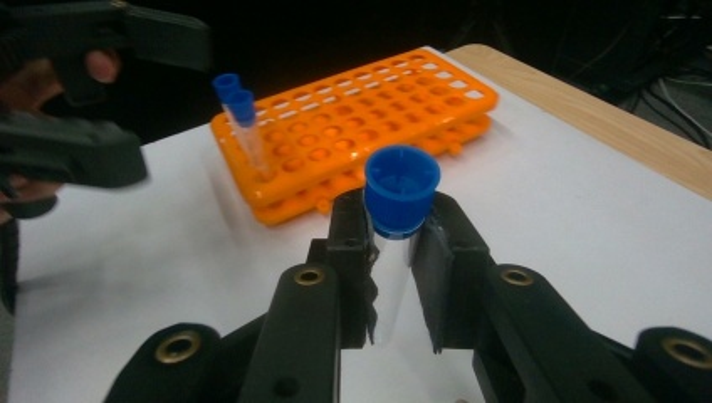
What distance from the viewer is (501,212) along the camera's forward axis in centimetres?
29.7

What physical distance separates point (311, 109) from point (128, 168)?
22.7 cm

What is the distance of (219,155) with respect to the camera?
0.374 m

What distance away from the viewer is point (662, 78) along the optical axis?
149.4 centimetres

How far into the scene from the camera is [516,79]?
47.0 cm

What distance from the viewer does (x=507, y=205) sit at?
30.2 centimetres

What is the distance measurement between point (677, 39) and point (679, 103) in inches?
9.28

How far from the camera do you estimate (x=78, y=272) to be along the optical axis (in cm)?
28.6

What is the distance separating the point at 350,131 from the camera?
0.306 meters

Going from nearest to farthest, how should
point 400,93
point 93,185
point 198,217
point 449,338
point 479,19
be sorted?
point 449,338 < point 93,185 < point 198,217 < point 400,93 < point 479,19

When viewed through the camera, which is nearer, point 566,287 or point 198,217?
point 566,287

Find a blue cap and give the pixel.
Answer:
(402, 190)

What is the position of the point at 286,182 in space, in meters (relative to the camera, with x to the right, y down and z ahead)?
(-0.051, -0.014, 0.270)

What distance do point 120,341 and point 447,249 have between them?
260mm

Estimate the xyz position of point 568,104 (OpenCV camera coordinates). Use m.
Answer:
(0.250, -0.112, 0.425)

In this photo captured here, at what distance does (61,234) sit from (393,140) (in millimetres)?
298

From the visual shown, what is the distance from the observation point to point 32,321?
260mm

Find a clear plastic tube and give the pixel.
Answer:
[392, 277]

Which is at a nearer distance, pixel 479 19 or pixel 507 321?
pixel 507 321
